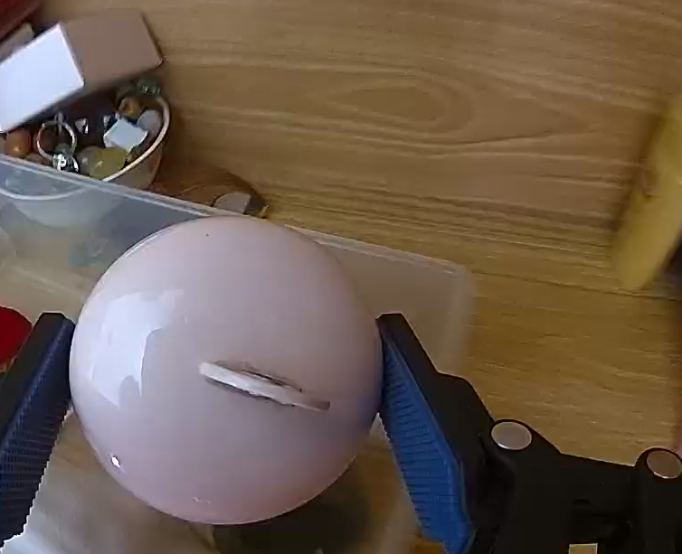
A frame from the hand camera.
the spot at (12, 83) distance from viewpoint: 232 mm
the spot at (57, 352) distance from viewpoint: 94 mm
the spot at (590, 211) distance from viewpoint: 308 mm
the spot at (655, 249) distance from viewpoint: 250 mm
the spot at (94, 251) distance from viewpoint: 257 mm
the spot at (508, 392) distance from viewpoint: 243 mm
